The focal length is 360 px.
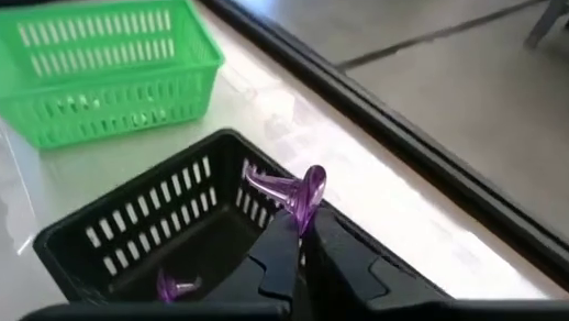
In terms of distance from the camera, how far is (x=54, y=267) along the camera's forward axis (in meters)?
0.139

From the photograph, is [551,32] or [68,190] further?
[551,32]

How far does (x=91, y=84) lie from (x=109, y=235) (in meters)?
0.097

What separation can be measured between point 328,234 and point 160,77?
19.1cm

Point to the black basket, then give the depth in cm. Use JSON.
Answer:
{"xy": [133, 233], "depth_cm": 18.2}

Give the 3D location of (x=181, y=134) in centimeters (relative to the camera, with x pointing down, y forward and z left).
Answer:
(-2.0, 27.4, 7.9)

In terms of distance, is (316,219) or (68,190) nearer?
(316,219)

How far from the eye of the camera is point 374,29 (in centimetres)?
234.0

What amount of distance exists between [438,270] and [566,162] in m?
1.852

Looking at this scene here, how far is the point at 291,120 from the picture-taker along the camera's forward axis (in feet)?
0.993

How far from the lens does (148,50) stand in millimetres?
321

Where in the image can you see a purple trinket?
[298,189]

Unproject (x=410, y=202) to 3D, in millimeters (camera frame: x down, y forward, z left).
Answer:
(30, 255, -89)

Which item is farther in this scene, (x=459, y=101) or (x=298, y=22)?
(x=298, y=22)

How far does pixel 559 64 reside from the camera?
2.286 metres

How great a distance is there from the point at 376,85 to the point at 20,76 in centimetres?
179.4

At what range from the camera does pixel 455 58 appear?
2.189 m

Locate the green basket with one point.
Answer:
[89, 74]

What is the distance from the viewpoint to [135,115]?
0.255 m

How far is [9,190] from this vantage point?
0.221 metres
